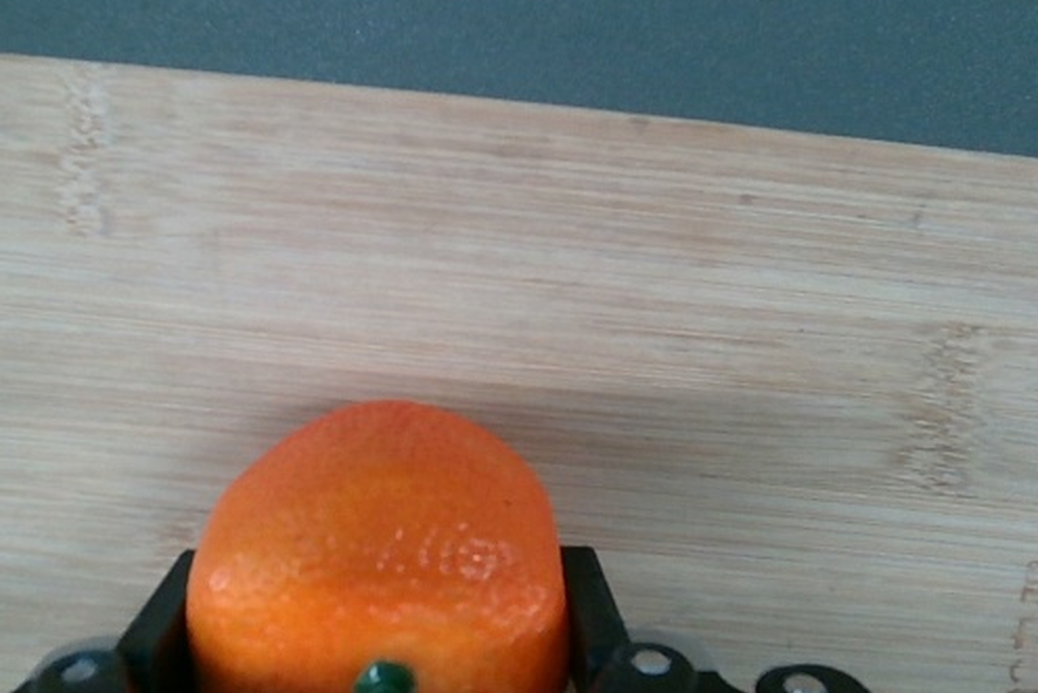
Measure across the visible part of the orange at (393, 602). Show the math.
True size: about 5.8 cm
Edge pixels: (187, 602), (563, 602)
Size in pixels = 563 - 187 = 376 px
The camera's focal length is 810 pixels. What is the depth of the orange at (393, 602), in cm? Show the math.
Depth = focal length * true size / size in pixels = 810 * 5.8 / 376 = 12.5 cm
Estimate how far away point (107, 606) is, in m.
0.18
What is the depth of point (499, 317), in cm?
16.7
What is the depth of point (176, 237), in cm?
16.6
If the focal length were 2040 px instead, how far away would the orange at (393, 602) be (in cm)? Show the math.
Depth = focal length * true size / size in pixels = 2040 * 5.8 / 376 = 31.5 cm
